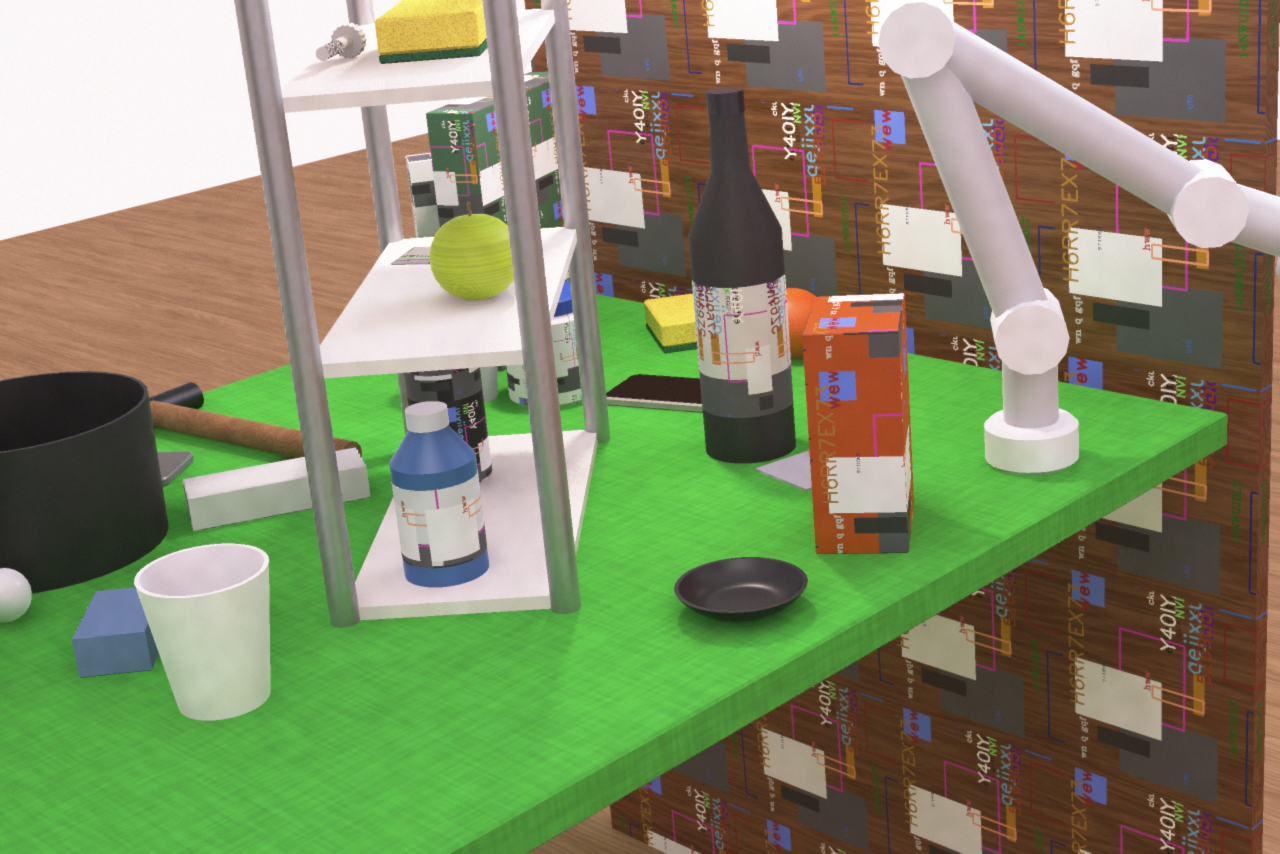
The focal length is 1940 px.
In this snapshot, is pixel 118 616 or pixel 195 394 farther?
pixel 195 394

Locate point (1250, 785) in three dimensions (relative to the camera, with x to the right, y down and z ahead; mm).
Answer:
(550, 323, 1747)

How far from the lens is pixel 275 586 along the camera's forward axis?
144.0cm

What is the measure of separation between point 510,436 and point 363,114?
302 mm

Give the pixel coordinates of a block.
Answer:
(266, 490)

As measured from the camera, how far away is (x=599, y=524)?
1499 mm

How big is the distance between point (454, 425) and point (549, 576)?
0.24 m

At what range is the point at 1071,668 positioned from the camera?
1.86m

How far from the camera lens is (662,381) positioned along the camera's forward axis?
1.79 m

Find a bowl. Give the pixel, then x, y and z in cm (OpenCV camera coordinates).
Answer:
(741, 588), at (7.1, 11.3, 135.3)

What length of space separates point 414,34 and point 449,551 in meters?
0.36

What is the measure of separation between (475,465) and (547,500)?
0.09 m

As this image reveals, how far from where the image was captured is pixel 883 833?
2114 mm

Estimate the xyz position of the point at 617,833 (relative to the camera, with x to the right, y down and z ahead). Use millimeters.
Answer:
(-29, 516, 2463)

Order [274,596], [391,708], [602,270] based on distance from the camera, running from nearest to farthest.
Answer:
[391,708] → [274,596] → [602,270]

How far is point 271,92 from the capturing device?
1.24 m

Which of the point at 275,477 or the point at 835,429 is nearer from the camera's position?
the point at 835,429

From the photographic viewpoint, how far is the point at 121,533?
58.86 inches

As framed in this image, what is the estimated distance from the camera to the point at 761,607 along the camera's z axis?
1.32 meters
